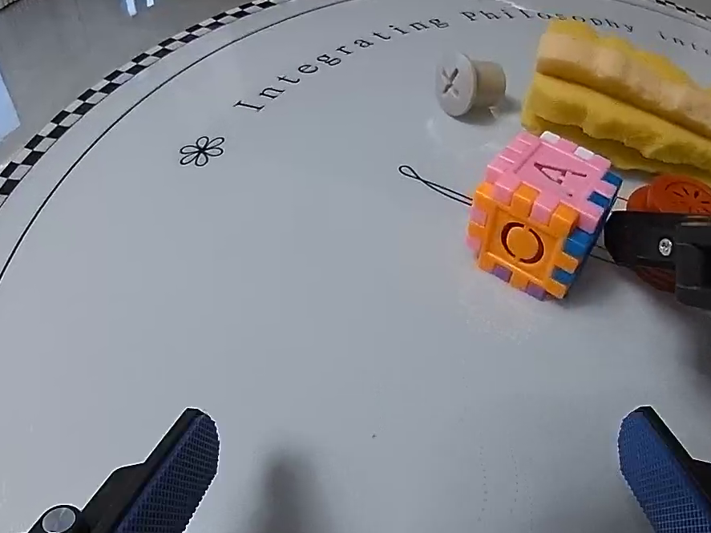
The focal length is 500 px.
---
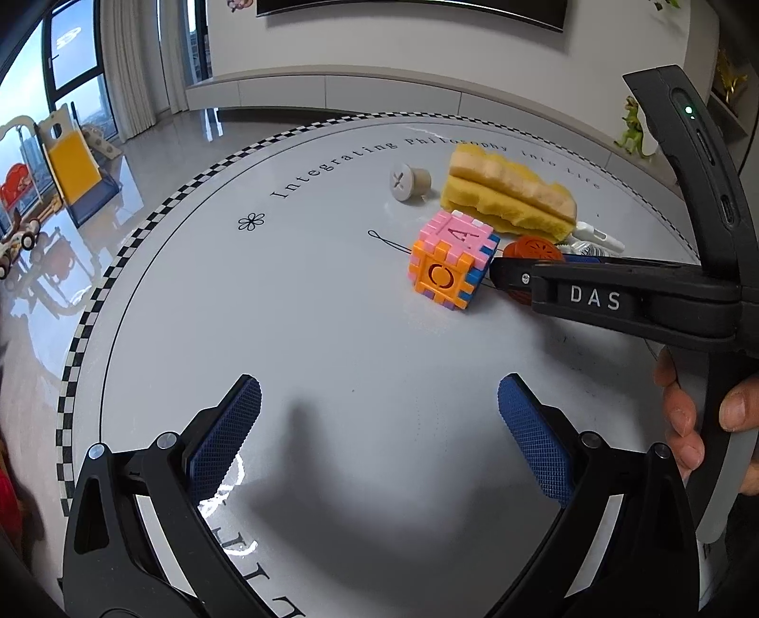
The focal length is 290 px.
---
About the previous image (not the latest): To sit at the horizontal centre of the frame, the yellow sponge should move left.
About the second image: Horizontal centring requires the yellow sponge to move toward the left.
